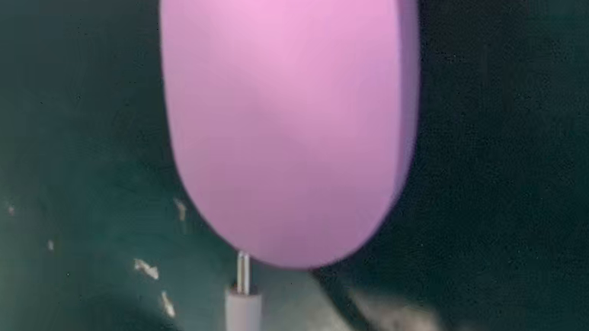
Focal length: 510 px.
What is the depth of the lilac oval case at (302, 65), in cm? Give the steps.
Actual size ~ 4.2 cm
Endpoints: (163, 71), (417, 61)
Size in pixels = sqrt((417 - 163)**2 + (71 - 61)**2) = 254 px
Distance = focal length * actual size / size in pixels = 510 * 4.2 / 254 = 8.4 cm
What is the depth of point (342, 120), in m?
0.077
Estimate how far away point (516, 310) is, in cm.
9.3
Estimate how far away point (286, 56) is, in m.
0.079
